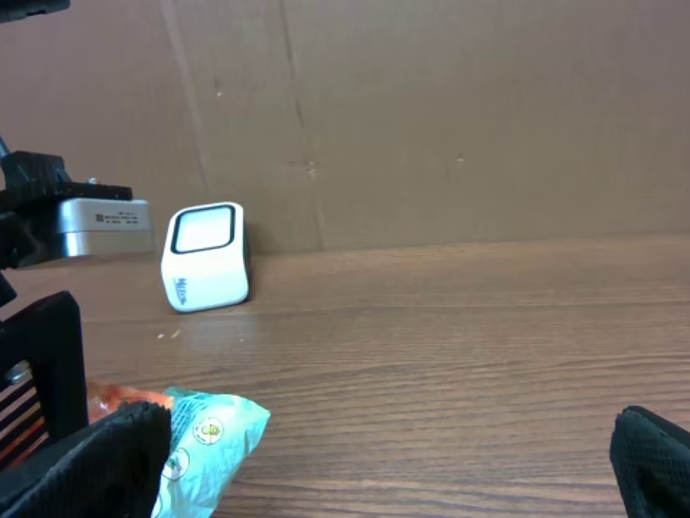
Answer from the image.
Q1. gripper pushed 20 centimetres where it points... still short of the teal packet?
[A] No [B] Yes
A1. [A]

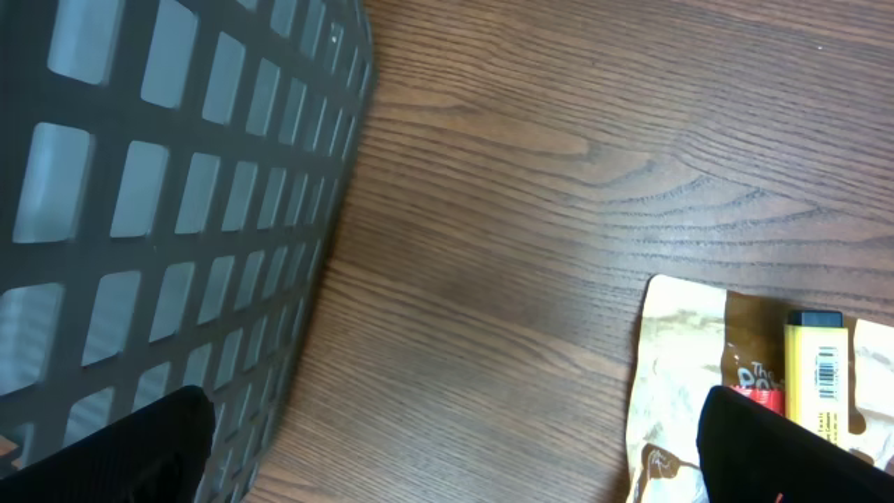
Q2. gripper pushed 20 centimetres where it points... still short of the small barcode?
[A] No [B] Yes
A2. [A]

